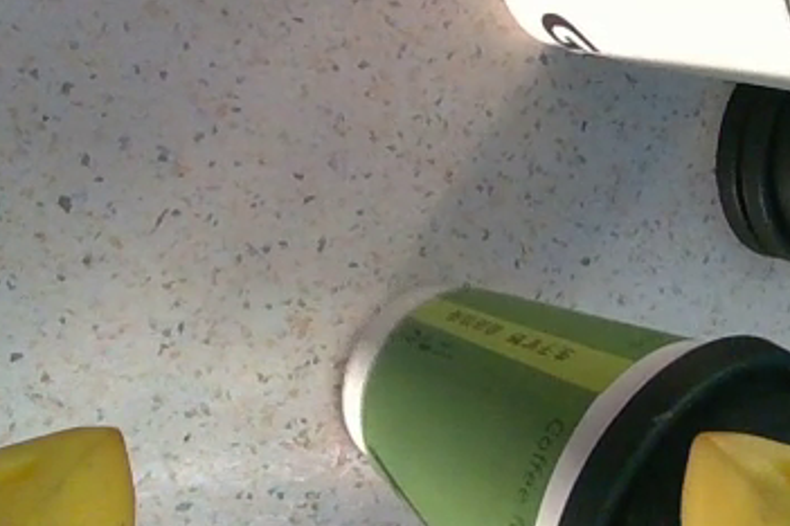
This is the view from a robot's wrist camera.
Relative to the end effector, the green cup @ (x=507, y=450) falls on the right.
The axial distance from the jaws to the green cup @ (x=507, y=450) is 2.9 inches.
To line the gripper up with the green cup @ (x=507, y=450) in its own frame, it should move 0.9 inches right and 2.8 inches down.
